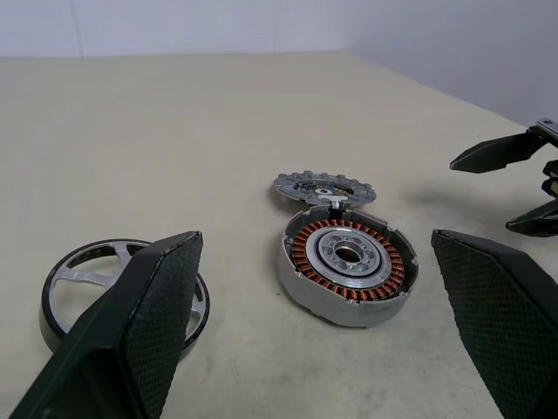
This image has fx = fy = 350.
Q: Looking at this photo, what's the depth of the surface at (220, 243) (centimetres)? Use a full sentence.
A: The photo places the surface at (220, 243) at a depth of 25.1 centimetres.
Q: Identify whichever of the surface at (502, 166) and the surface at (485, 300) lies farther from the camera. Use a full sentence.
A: In terms of distance to the camera, between the surface at (502, 166) and the surface at (485, 300) the larger belongs to the surface at (502, 166).
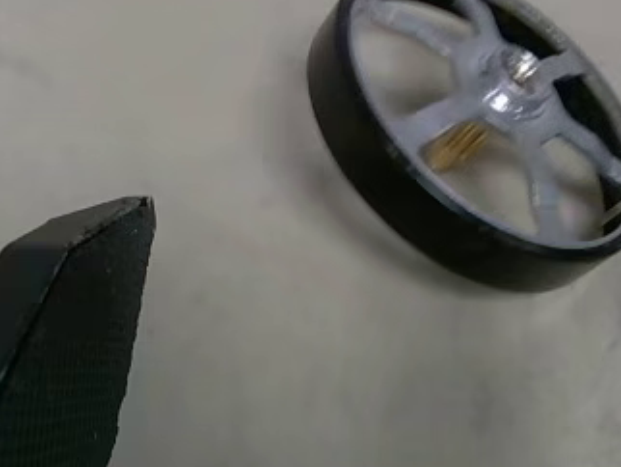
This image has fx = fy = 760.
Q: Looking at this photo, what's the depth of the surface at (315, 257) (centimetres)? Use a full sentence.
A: The photo places the surface at (315, 257) at a depth of 14.8 centimetres.
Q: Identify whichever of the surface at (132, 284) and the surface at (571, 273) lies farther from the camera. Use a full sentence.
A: In terms of distance to the camera, between the surface at (132, 284) and the surface at (571, 273) the larger belongs to the surface at (571, 273).
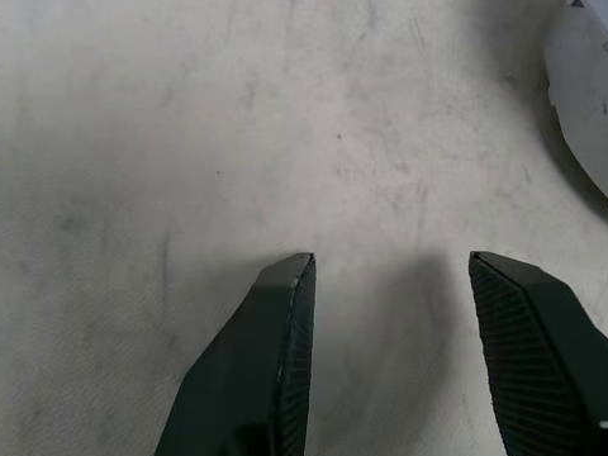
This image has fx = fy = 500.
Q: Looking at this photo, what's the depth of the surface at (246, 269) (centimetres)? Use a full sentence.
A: The photo places the surface at (246, 269) at a depth of 10.7 centimetres.
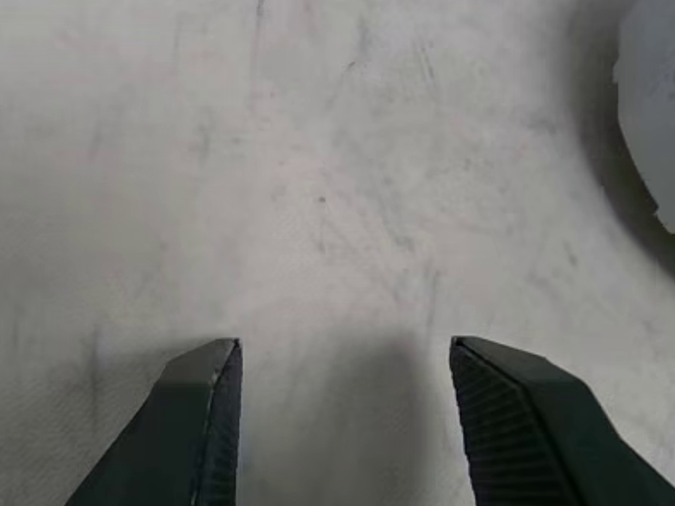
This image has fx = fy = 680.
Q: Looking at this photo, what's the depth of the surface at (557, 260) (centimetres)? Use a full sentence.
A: The photo places the surface at (557, 260) at a depth of 13.7 centimetres.
